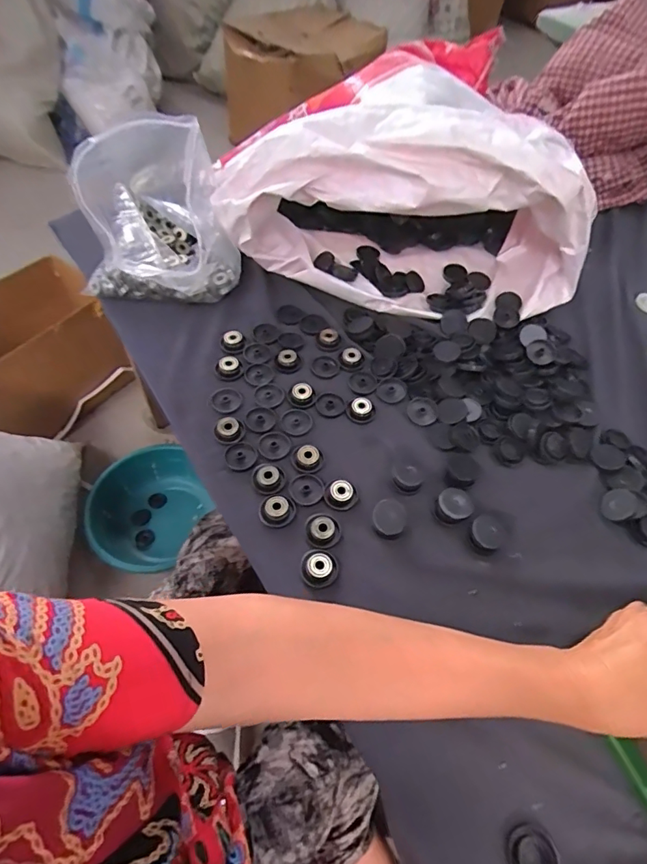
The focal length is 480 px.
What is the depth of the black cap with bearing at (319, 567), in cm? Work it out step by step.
Edge pixels: (319, 550), (319, 588)
Physical span ≈ 3.4 cm
Span in pixels = 588 − 550 = 38 px
Depth = focal length × physical span / span in pixels = 480 × 3.4 / 38 = 42.9 cm
